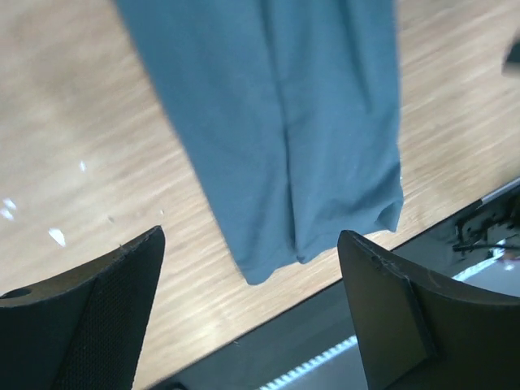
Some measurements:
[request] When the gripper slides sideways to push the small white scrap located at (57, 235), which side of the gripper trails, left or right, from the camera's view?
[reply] right
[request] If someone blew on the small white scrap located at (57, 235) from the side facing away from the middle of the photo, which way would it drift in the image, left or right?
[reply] right
